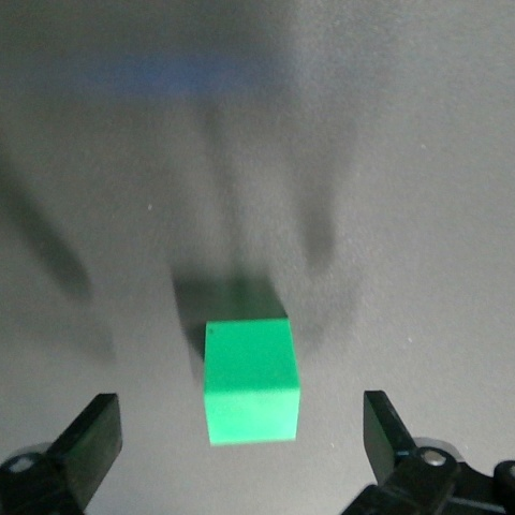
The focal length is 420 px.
1. Find the true width of the green cube at (250, 379). (Unit: millimetres)
34
2. Depth to the green cube at (250, 379), please. (Unit: millimetres)
151
